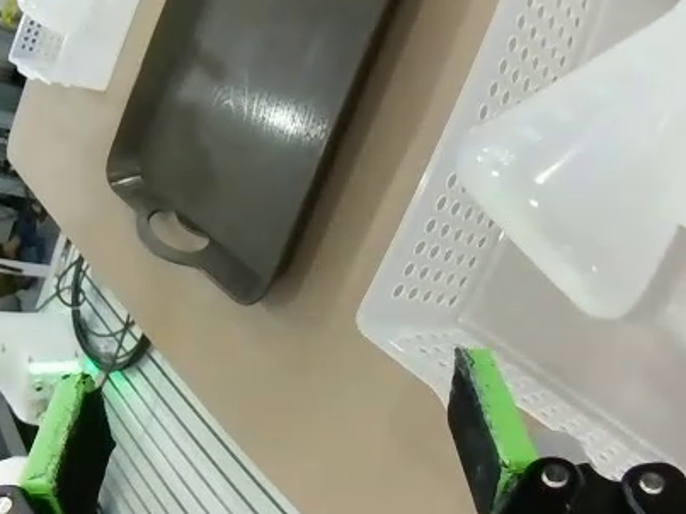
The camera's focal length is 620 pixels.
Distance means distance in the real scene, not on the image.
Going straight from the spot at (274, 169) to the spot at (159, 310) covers 18.4 centimeters.
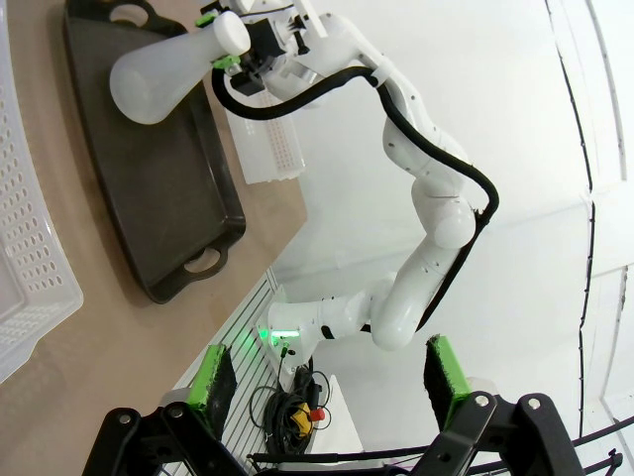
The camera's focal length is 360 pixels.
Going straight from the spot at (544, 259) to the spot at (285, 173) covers 151.4 centimeters.
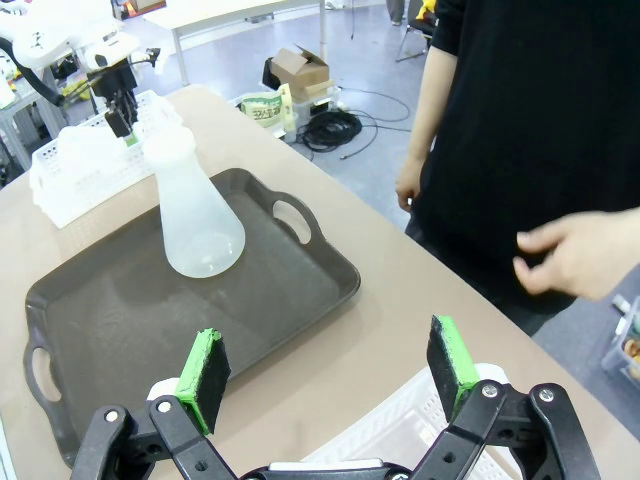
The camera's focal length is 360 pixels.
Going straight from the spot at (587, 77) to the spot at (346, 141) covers 187.7 centimeters.
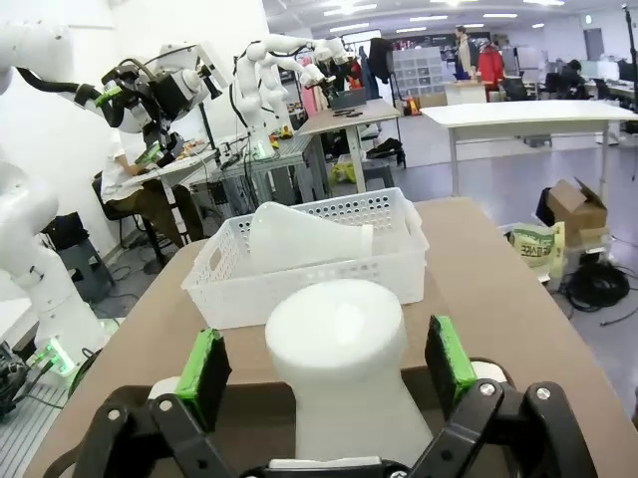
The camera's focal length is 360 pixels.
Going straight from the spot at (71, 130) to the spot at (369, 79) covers 326.1 centimeters.
